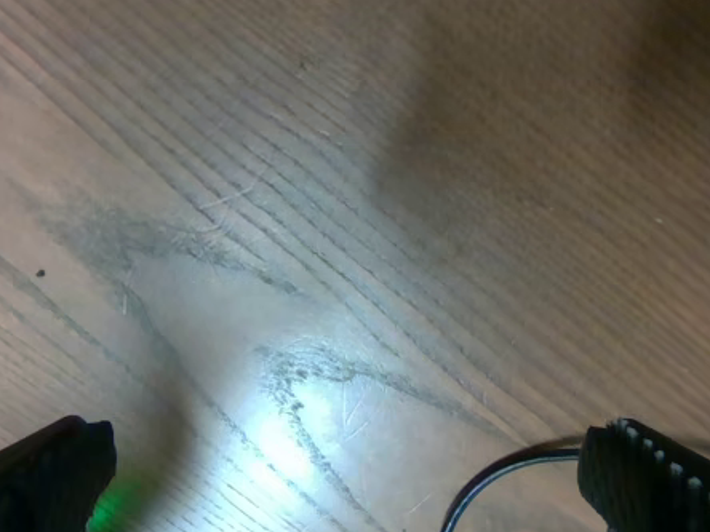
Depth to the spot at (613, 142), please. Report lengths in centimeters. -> 17.4
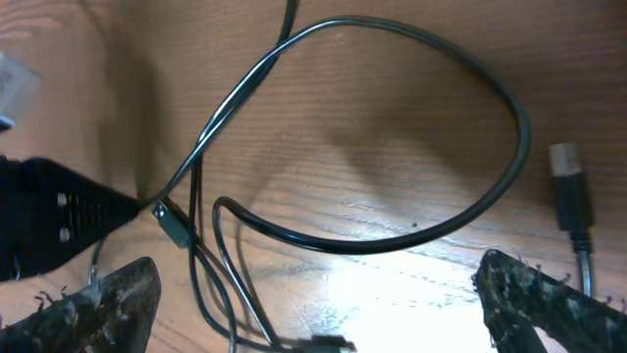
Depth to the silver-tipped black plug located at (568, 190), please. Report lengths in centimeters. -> 12.5
